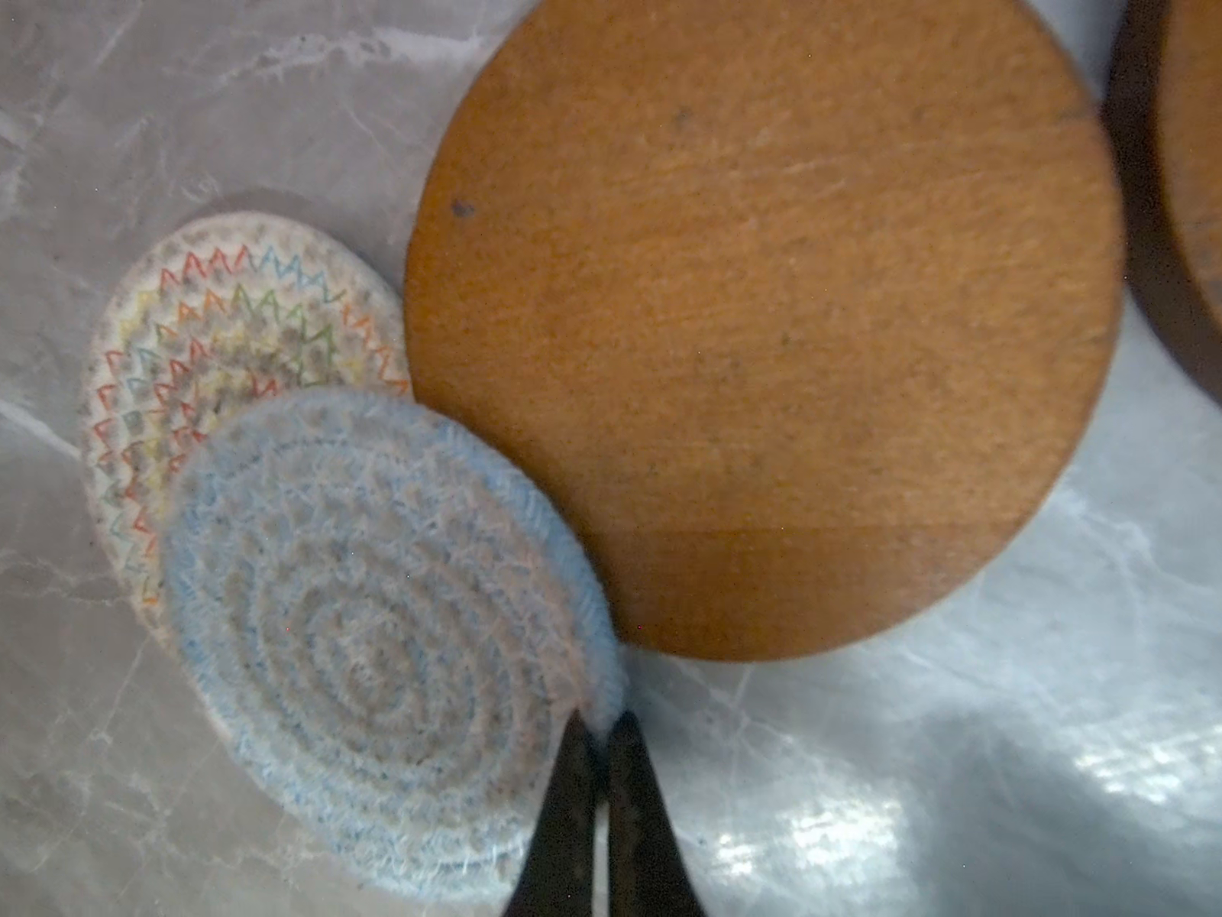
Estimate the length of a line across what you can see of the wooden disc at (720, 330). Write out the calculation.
Real size ≈ 10.9 cm
Edge pixels: (406, 330), (1116, 330)
Apparent size = 1116 - 406 = 710 px
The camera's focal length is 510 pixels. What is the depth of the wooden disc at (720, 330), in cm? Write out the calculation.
Distance from the camera = focal length * real size / apparent size = 510 * 10.9 / 710 = 7.8 cm
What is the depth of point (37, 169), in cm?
13.7
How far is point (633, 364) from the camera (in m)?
0.086
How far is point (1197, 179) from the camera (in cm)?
6.4
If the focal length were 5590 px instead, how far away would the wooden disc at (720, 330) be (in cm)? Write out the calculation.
Distance from the camera = focal length * real size / apparent size = 5590 * 10.9 / 710 = 85.8 cm
